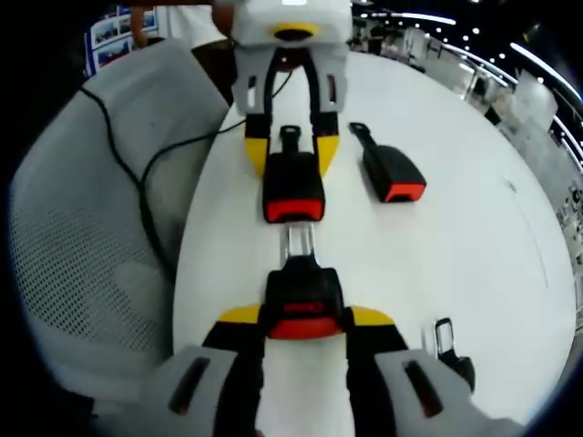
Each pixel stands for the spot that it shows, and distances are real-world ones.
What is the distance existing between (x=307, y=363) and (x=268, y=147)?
0.583ft

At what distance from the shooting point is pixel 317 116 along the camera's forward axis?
0.145 m

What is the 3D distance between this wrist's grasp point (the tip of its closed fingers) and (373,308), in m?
0.052

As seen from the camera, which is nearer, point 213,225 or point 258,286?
point 258,286

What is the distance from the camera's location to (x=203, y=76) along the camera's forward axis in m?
0.229

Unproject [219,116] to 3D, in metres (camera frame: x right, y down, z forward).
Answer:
(-0.136, -0.186, 0.280)

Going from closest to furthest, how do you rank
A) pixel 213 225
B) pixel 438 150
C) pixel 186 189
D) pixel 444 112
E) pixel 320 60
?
pixel 320 60
pixel 213 225
pixel 186 189
pixel 438 150
pixel 444 112

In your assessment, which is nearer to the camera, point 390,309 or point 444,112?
point 390,309

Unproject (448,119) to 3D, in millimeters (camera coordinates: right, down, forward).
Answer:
(414, -284, 350)

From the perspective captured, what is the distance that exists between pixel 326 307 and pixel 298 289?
21 mm

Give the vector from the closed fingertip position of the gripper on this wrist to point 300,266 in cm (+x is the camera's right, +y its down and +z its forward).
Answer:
(-0.3, -3.2, 0.3)

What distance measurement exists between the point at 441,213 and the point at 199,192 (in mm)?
268

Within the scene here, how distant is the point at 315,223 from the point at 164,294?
15.4 centimetres

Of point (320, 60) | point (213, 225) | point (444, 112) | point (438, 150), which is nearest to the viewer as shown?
point (320, 60)

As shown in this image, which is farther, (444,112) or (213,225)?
(444,112)

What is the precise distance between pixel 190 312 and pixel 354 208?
168 millimetres

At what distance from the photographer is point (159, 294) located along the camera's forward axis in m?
0.131

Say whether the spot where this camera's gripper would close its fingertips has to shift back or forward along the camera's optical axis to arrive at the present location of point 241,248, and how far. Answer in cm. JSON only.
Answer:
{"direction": "forward", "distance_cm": 2.7}

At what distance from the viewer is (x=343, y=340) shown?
0.378ft

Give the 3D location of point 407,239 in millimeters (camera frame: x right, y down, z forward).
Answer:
(101, 16, 158)

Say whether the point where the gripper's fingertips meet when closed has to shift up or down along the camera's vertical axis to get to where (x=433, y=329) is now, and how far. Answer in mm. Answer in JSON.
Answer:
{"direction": "down", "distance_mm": 27}

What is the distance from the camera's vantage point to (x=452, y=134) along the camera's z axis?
11.68 inches

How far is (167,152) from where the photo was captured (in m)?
0.174

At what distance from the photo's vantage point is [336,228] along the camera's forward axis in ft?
0.537

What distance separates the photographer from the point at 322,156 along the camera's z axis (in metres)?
0.167

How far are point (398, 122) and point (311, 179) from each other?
26.4cm

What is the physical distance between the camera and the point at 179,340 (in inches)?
4.27
